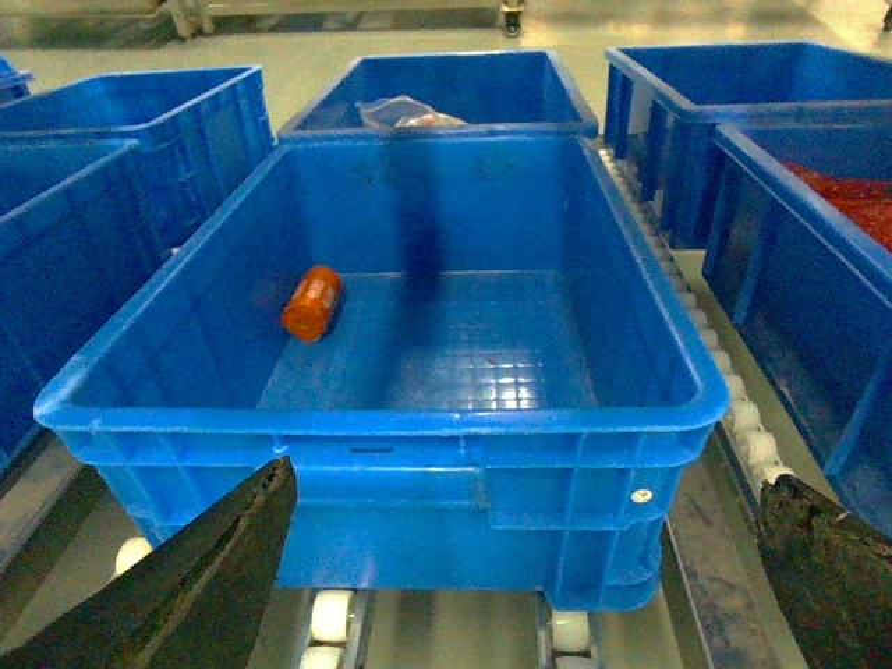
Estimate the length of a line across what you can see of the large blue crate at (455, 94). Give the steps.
True size ≈ 34.3 cm
Opposite edges: (316, 96), (578, 93)
Size in pixels = √((578 - 316)² + (96 - 93)²) = 262 px
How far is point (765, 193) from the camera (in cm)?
48.7
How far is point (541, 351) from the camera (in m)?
0.550
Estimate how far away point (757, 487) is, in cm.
42.7
